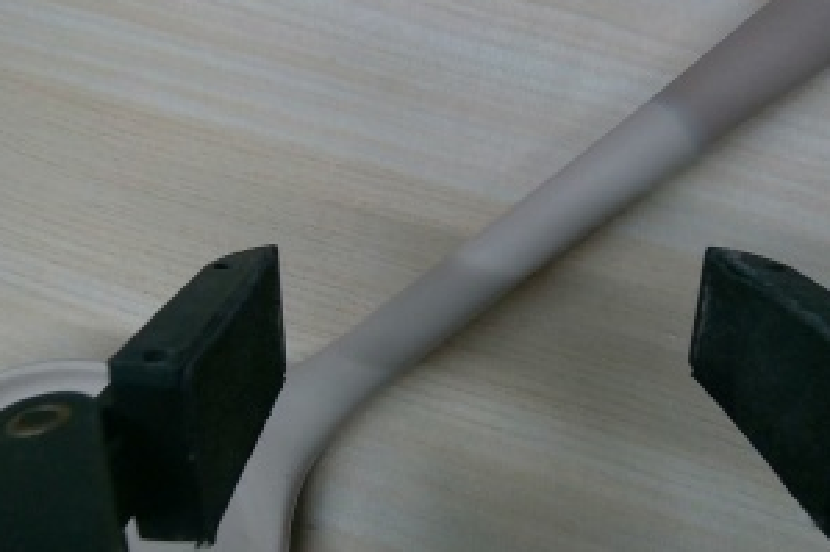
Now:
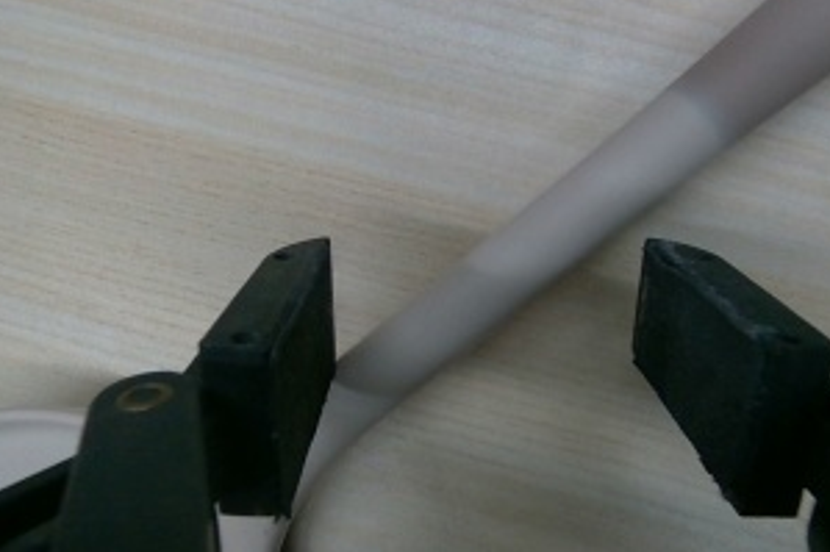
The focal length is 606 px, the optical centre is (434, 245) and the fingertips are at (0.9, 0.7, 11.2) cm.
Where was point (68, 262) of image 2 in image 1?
[119, 238]
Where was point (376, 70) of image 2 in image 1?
[400, 81]
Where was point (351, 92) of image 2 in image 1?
[377, 99]
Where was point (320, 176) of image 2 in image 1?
[347, 170]
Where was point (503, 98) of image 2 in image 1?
[510, 107]
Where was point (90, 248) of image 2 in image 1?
[140, 227]
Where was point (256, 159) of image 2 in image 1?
[291, 153]
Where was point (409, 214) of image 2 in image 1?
[424, 205]
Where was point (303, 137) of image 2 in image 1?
[333, 135]
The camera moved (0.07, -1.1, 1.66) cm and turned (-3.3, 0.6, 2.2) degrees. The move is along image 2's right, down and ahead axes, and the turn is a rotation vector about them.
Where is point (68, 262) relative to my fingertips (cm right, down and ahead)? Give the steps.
Same point in image 1: (119, 238)
Lens distortion: small
Without the rotation = (119, 238) rotated by (3.3, -0.6, -2.2) degrees = (110, 215)
Parallax in y = 215 - 262 = -47 px
Pixels from centre = 215 - 245 = -30 px
Depth = (focal length · move down - pixels from centre · move ahead) / parallax = (606 · (-1.1) - (-30) · 1.66) / (-47) = (-666.6 - (-49.8)) / (-47) = -616.8 / (-47) = 13.1 cm
Right of the camera = (x - centre x) · depth / focal length = (68 - 434) · 13.1 / 606 = -7.9 cm
Down from the camera = (y - centre y) · depth / focal length = (262 - 245) · 13.1 / 606 = 0.4 cm
Offset = (right, down, depth) - fingertips = (-7.9, 0.4, 13.1) - (0.9, 0.7, 11.2) = (-8.8, -0.3, 1.9) cm
If I closed now, would that point be between the fingertips? no
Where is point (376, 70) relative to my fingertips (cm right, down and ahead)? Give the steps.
Same point in image 1: (400, 81)
Lens distortion: small
Without the rotation = (400, 81) rotated by (3.3, -0.6, -2.2) degrees = (386, 44)
Parallax in y = 44 - 70 = -26 px
Pixels from centre = 44 - 245 = -201 px
Depth = (focal length · move down - pixels from centre · move ahead) / parallax = (606 · (-1.1) - (-201) · 1.66) / (-26) = (-666.6 - (-333.66)) / (-26) = -332.94 / (-26) = 12.8 cm
Right of the camera = (x - centre x) · depth / focal length = (376 - 434) · 12.8 / 606 = -1.2 cm
Down from the camera = (y - centre y) · depth / focal length = (70 - 245) · 12.8 / 606 = -3.7 cm
Offset = (right, down, depth) - fingertips = (-1.2, -3.7, 12.8) - (0.9, 0.7, 11.2) = (-2.1, -4.4, 1.6) cm
If I closed now, would that point be between the fingertips? no
